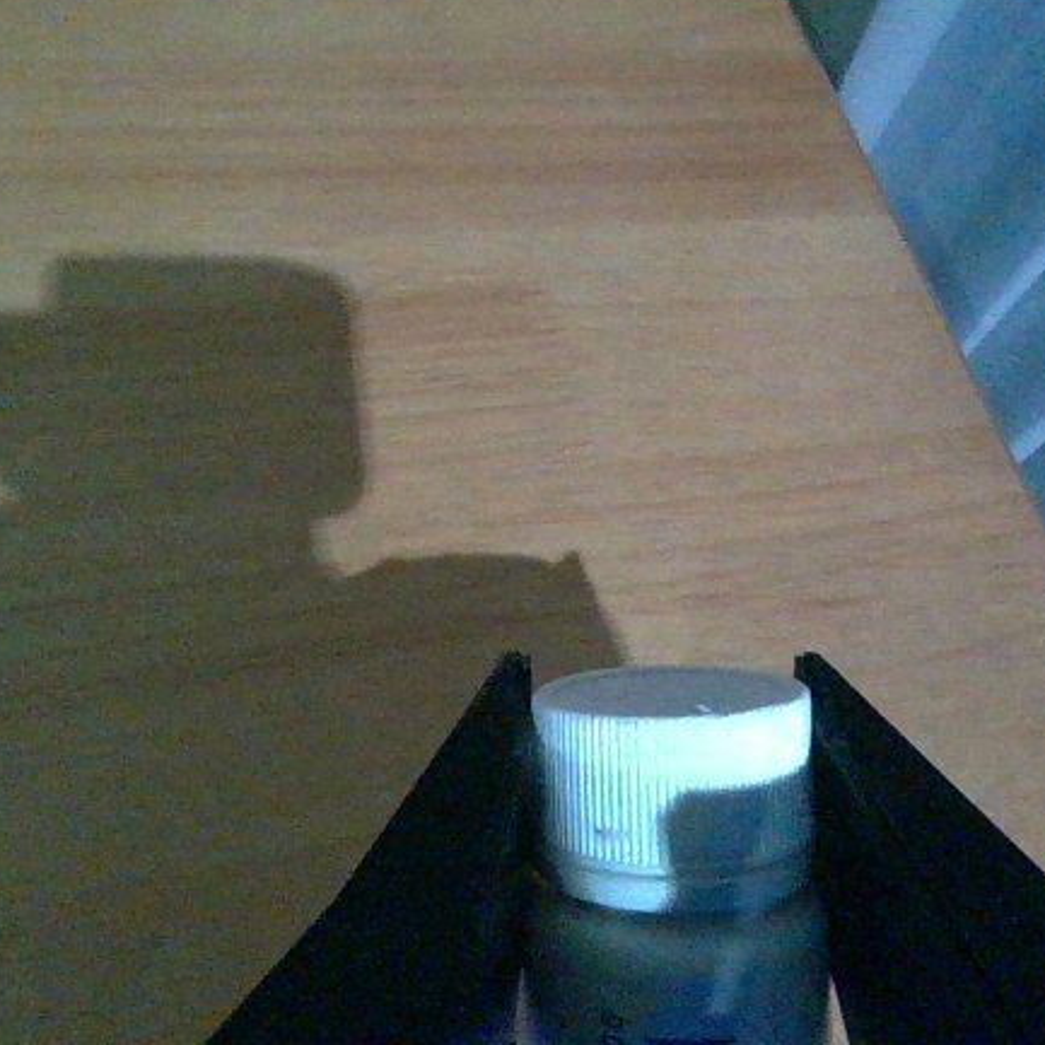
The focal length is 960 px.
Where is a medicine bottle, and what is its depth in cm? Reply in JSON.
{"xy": [679, 930], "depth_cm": 7.6}
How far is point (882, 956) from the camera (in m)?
0.077
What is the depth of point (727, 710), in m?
0.081
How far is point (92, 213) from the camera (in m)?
0.184
